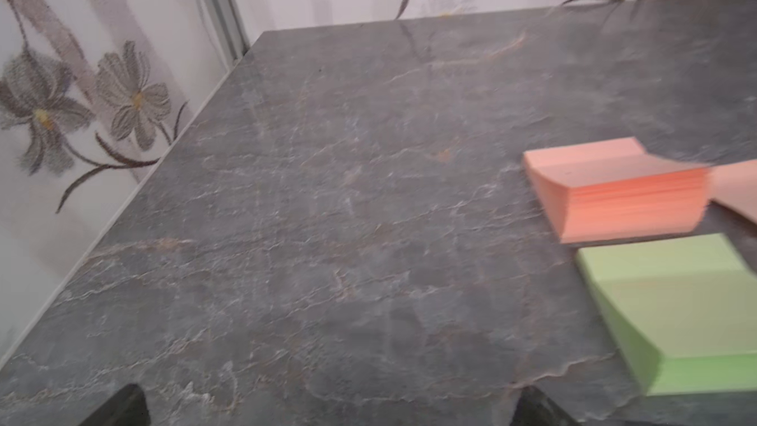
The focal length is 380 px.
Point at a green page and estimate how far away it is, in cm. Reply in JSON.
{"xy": [706, 330], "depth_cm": 17.9}
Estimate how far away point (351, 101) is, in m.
0.39
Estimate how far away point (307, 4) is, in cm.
55.3
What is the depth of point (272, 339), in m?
0.23
